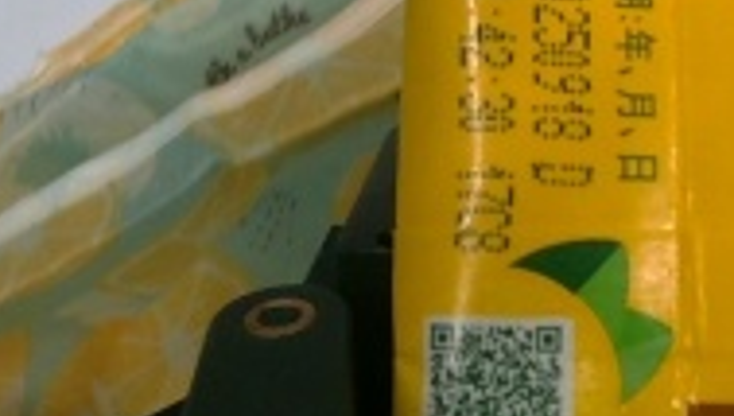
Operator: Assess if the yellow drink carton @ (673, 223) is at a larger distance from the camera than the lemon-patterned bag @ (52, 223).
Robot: no
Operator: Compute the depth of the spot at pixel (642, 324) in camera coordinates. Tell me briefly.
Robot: 6.8 cm or so.
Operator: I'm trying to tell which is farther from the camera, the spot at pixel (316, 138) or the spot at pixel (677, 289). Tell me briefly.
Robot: Looks like the spot at pixel (316, 138).
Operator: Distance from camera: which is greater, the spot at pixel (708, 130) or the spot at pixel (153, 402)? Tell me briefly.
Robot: the spot at pixel (153, 402)
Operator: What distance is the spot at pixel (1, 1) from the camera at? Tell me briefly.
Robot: That's 26.1 cm.
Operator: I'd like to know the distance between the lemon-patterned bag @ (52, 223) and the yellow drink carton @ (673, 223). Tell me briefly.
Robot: About 13.7 cm, straight-line.
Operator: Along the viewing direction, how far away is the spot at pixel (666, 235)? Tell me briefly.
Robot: About 6.7 cm.
